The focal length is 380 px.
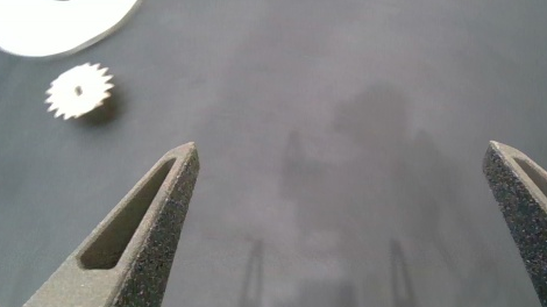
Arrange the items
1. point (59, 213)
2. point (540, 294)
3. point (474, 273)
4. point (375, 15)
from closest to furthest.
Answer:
1. point (540, 294)
2. point (474, 273)
3. point (59, 213)
4. point (375, 15)

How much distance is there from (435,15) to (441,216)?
0.17m

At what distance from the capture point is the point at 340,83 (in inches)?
12.23

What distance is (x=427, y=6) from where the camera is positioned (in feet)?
1.06

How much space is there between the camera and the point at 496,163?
0.368ft

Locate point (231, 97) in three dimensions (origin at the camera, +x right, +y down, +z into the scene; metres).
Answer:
(-0.034, -0.046, 0.317)

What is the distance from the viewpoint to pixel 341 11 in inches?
13.00

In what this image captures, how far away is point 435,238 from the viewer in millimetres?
266

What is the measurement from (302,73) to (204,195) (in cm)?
12.7

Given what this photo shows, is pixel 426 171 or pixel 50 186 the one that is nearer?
pixel 426 171

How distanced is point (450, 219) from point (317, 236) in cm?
10.1

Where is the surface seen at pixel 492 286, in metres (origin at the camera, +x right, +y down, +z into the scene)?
(0.157, 0.095, 0.252)

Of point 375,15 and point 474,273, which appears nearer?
point 474,273

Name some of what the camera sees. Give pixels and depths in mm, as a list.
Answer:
- disc (104, 14): 348 mm
- gear (82, 90): 312 mm

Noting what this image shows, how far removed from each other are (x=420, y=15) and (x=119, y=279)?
1.065 feet

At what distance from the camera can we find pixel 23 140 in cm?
32.5

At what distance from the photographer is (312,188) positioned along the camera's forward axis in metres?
0.29

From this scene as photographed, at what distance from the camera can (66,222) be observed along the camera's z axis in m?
0.30
